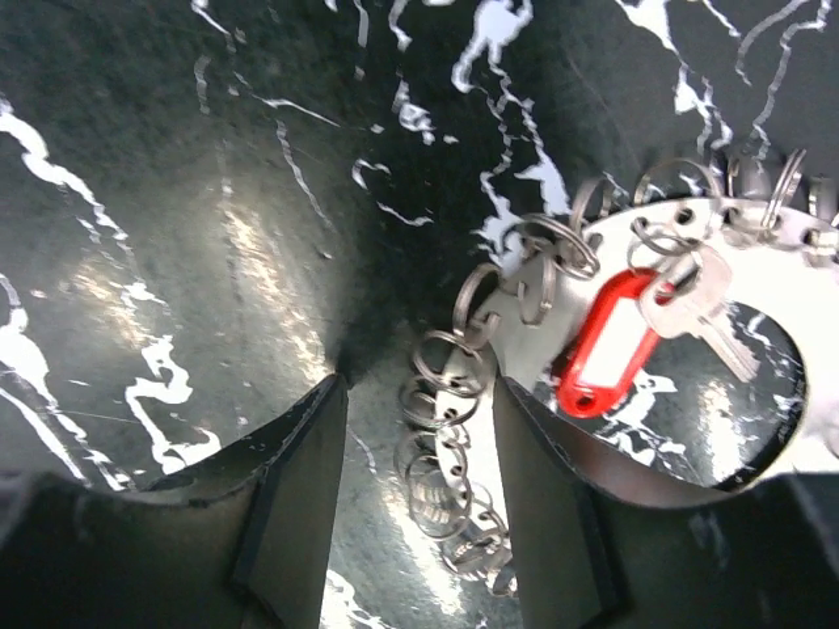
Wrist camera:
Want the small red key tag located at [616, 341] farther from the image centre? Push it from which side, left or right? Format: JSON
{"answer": "left"}
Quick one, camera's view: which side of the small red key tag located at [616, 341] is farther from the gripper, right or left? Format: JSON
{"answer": "right"}
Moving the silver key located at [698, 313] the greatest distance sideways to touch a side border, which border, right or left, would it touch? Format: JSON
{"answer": "left"}
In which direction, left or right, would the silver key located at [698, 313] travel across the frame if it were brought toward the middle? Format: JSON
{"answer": "left"}
